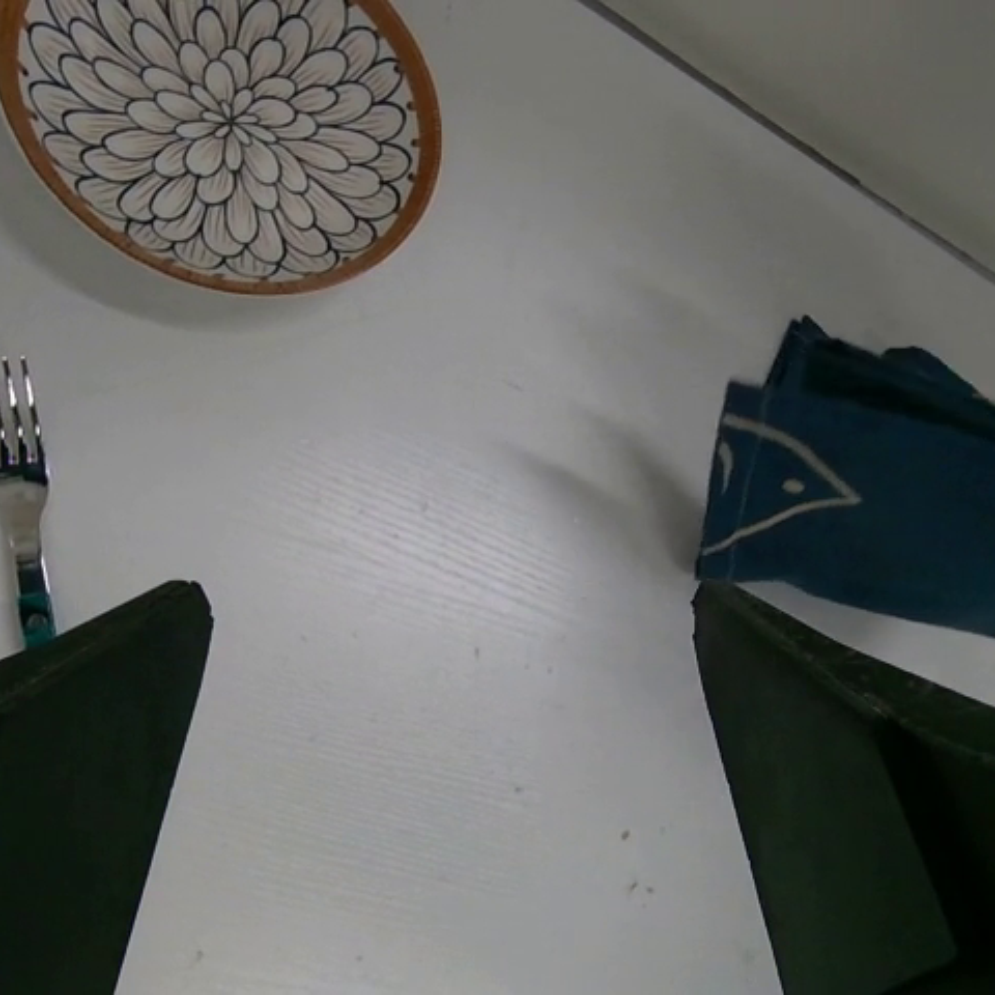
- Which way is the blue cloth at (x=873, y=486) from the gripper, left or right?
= right
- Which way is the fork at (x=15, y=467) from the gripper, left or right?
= left
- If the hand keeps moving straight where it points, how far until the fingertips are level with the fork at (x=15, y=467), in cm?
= 14.8
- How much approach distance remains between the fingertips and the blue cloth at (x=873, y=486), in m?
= 0.166
